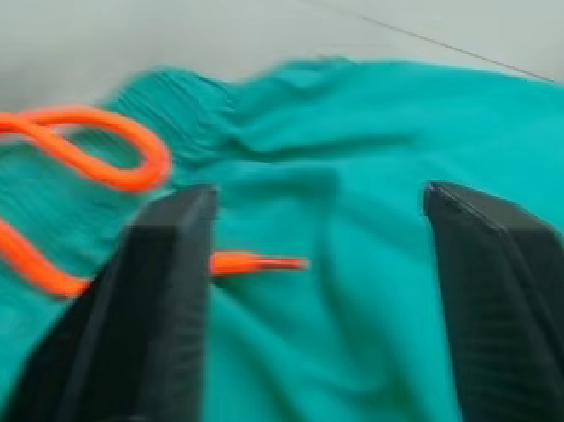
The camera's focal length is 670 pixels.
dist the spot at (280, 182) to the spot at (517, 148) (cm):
6.9
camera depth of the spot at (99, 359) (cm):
6.5
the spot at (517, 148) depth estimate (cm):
19.2
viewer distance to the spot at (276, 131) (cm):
22.1
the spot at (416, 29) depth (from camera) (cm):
33.5
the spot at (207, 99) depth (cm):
23.5
